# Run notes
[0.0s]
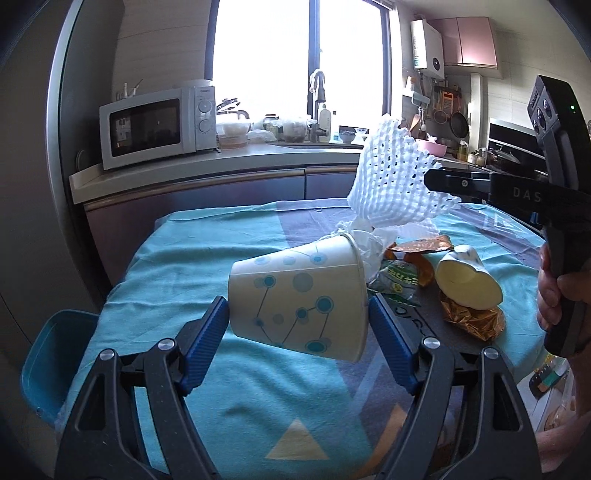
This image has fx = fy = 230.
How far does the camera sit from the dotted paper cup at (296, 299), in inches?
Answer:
about 4.1 in
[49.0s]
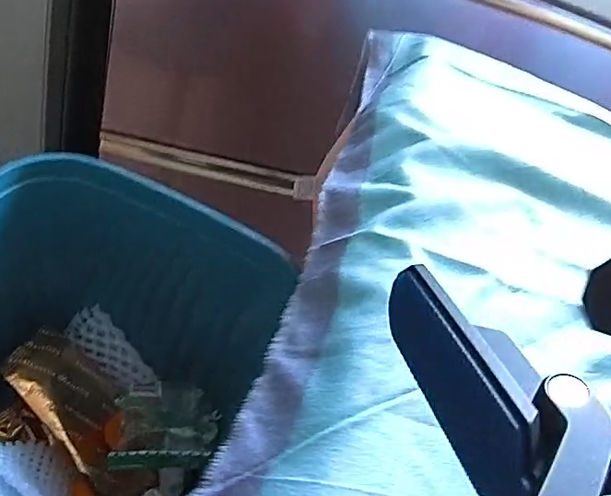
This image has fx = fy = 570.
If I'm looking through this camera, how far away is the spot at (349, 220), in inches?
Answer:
about 10.6 in
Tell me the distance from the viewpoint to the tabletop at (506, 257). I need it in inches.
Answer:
about 10.4 in
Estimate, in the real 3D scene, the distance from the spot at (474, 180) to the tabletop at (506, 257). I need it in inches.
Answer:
about 2.2 in
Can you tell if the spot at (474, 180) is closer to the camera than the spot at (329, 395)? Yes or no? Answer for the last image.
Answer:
no
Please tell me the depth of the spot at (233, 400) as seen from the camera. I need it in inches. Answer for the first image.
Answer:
about 4.9 in
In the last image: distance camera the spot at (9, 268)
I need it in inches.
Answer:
about 12.0 in
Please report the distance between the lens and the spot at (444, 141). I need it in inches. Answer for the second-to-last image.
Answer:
about 60.9 in
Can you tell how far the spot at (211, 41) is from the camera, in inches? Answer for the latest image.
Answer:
about 24.7 in
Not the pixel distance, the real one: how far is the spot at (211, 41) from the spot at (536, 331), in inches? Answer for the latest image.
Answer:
about 20.8 in
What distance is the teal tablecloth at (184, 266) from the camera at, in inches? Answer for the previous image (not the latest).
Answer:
about 10.6 in
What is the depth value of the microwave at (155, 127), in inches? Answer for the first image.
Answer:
about 24.3 in
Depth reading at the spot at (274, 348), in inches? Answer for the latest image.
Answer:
about 8.6 in
